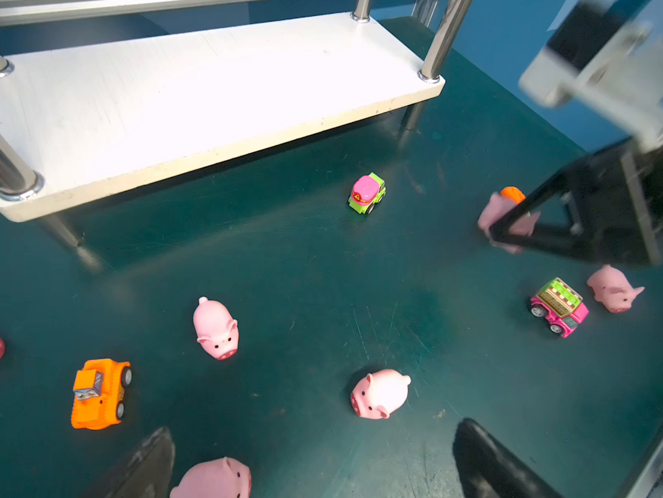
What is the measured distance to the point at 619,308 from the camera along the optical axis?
13.11 inches

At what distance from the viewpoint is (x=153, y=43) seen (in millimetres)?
331

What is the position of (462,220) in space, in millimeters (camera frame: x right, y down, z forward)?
(166, -31, 375)

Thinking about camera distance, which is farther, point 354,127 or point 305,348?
point 354,127

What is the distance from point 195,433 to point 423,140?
44.6 cm

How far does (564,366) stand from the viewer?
0.967 feet

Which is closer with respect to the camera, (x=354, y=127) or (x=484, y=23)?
(x=354, y=127)

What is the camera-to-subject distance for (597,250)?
18.4 cm

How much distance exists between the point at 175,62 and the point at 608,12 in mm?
361

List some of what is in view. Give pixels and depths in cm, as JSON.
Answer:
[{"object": "orange truck", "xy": [99, 393], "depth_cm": 17.5}]

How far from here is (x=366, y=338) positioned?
0.870 feet

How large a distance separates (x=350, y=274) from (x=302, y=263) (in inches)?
2.05

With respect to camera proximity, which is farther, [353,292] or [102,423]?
[353,292]

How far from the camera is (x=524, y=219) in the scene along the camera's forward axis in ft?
0.79

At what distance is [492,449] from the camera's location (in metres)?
0.08

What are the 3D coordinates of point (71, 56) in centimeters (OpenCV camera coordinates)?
(-27.2, -18.7, 29.2)

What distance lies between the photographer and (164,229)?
28.1 centimetres

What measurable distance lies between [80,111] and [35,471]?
277mm
